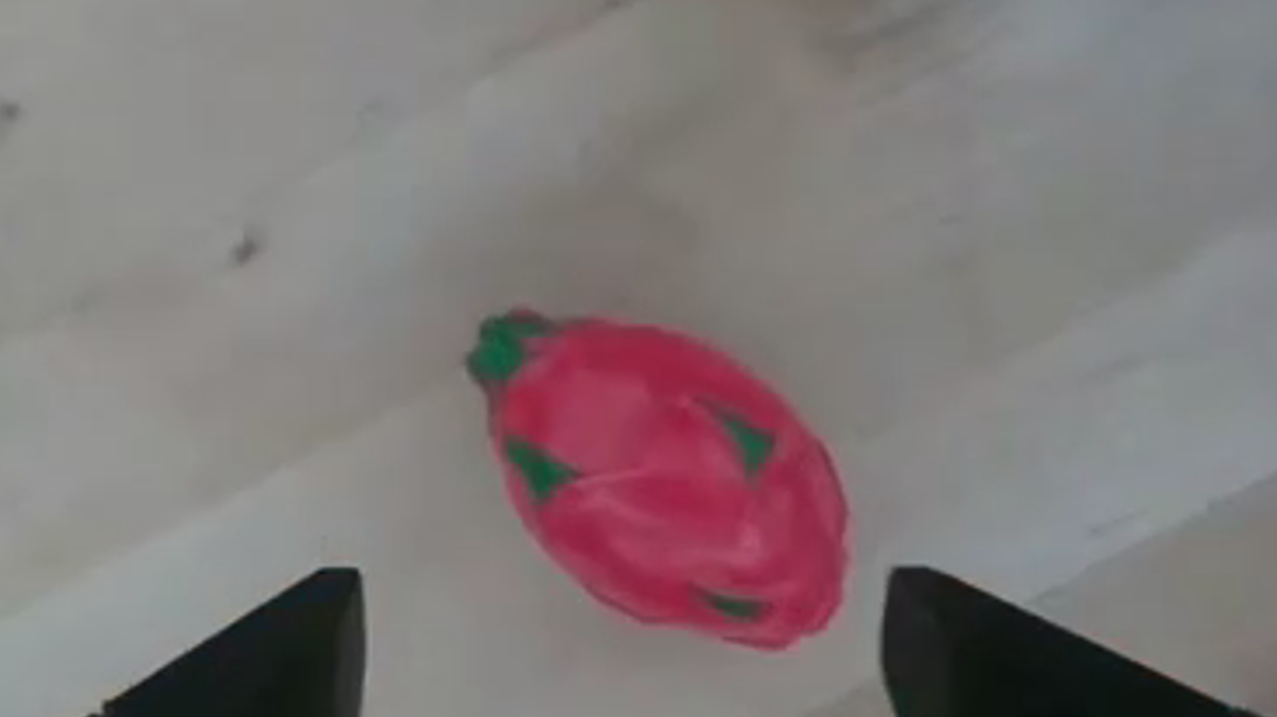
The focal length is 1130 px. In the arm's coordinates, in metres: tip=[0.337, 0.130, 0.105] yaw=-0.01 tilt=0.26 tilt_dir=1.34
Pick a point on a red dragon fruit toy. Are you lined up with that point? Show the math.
Red dragon fruit toy: pixel (666, 478)
Spot straight below the gripper: (569, 508)
Offset right in the image ≈ 0.015 m
Offset up in the image ≈ 0.005 m
Image right, in the arm's axes = (cos(yaw), sin(yaw)) = (cos(-0.01), sin(-0.01)) = (1.000, -0.010)
Image up, in the arm's axes = (-sin(yaw), cos(yaw)) = (0.010, 1.000)
Move = offset right · image right + offset up · image up = 0.015 · (1.000, -0.010) + 0.005 · (0.010, 1.000) = (0.015, 0.005) m
Target = tip + move = (0.337, 0.130) + (0.015, 0.005) = (0.352, 0.135) m
Distance to move = √(0.015² + 0.005²) = 0.016 m
Lined up (within 0.02 m)? 0.016 < 0.02, so yes
